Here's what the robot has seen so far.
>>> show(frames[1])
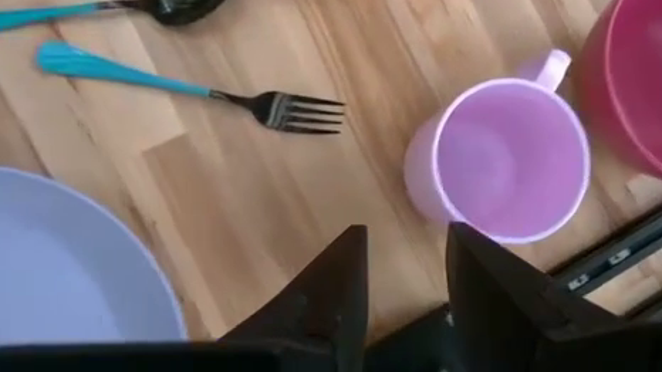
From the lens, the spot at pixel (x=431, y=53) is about 33 cm away.
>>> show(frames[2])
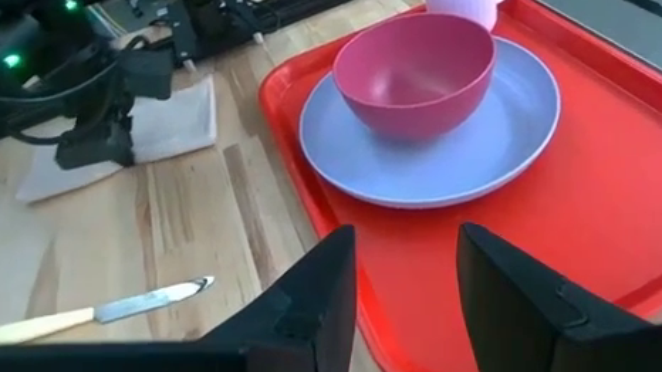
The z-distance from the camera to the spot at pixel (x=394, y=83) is 47 cm.
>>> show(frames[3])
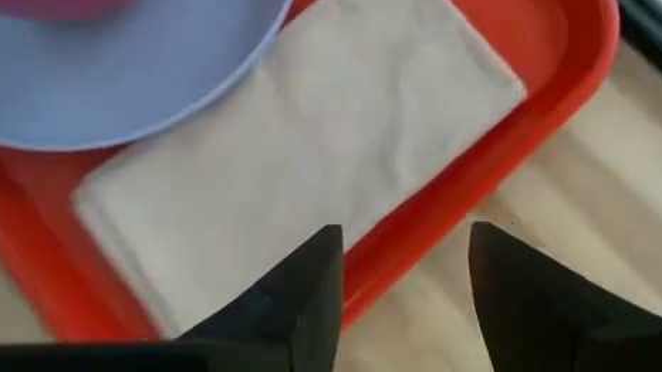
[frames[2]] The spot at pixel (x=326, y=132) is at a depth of 48 cm.
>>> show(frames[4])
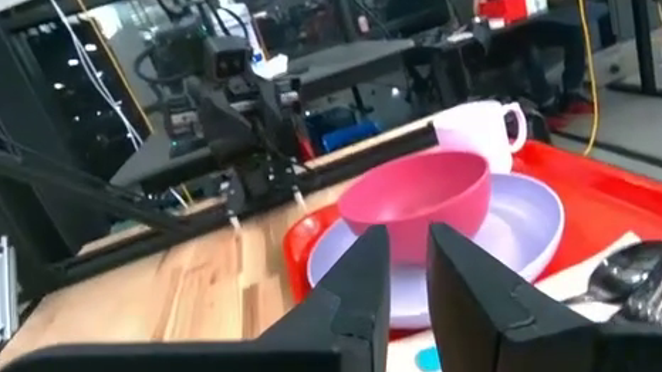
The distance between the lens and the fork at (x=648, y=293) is 31 cm.
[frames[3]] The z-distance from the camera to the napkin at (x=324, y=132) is 26 cm.
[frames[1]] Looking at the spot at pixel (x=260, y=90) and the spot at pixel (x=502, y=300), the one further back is the spot at pixel (x=260, y=90).
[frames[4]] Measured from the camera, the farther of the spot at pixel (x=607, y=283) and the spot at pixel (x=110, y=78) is the spot at pixel (x=110, y=78).
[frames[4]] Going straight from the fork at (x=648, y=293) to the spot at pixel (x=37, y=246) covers 81 cm.
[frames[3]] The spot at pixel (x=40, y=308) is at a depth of 24 cm.
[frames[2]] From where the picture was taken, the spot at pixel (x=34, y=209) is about 54 cm away.
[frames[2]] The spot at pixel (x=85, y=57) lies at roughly 43 cm from the camera.
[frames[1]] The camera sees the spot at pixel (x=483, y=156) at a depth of 31 cm.
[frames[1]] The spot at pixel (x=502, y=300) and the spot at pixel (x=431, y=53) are 28 cm apart.
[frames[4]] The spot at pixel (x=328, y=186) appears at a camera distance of 77 cm.
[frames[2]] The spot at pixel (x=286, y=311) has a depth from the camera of 7 cm.
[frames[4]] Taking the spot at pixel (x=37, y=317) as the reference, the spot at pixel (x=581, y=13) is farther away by 175 cm.
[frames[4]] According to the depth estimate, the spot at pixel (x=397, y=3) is 367 cm from the camera.
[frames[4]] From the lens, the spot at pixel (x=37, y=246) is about 75 cm away.
